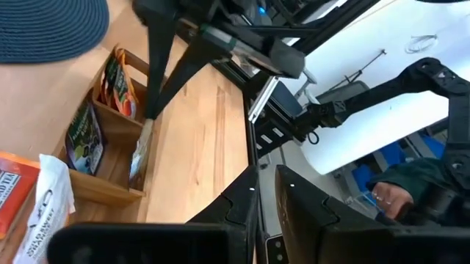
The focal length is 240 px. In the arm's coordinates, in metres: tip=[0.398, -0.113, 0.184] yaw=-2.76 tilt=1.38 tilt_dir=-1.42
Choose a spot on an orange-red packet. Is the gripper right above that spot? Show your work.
Orange-red packet: at (18, 169)
Where the gripper would land: below the picture
Offset right in the picture: about -0.083 m
Offset up in the picture: about 0.060 m
Picture right, in the arm's axes = (cos(yaw), sin(yaw)) = (cos(-2.76), sin(-2.76)) = (-0.928, -0.372)
Picture up, in the arm's axes = (-sin(yaw), cos(yaw)) = (0.372, -0.928)
Move = offset right * picture right + offset up * picture up = -0.083 * (-0.928, -0.372) + 0.060 * (0.372, -0.928) = (0.099, -0.025) m
New position = tip + move = (0.398, -0.113) + (0.099, -0.025) = (0.497, -0.138) m
Length of the move = sqrt(0.099^2 + (-0.025)^2) = 0.102 m
Lined up (within 0.02 m)? 0.102 >= 0.02, so no
